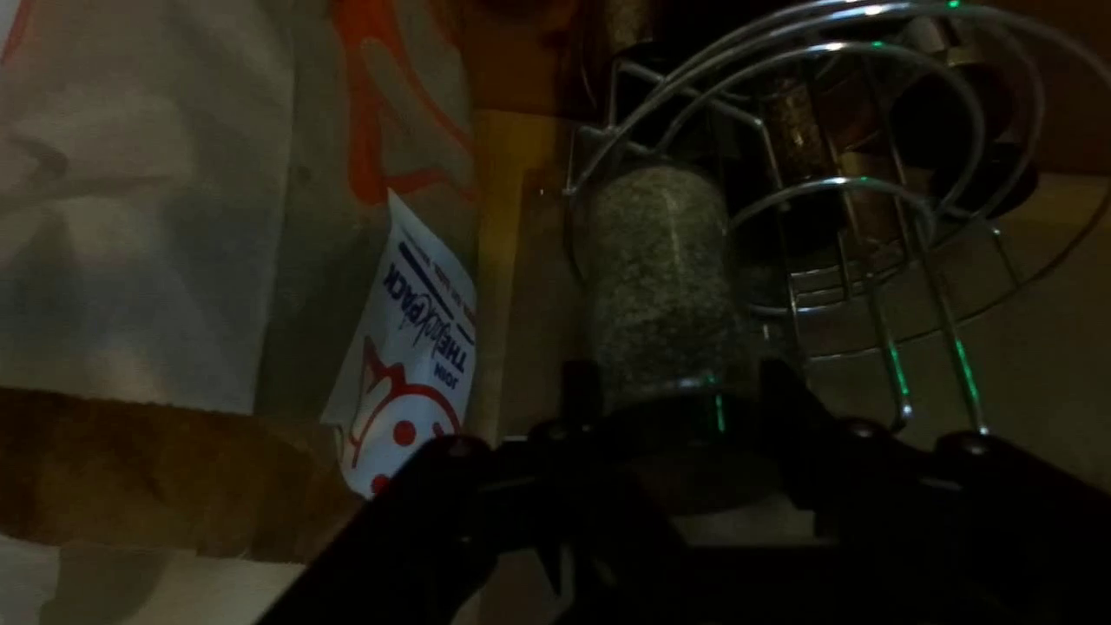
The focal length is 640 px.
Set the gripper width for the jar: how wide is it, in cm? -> 3.8 centimetres
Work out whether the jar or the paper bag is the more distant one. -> the jar
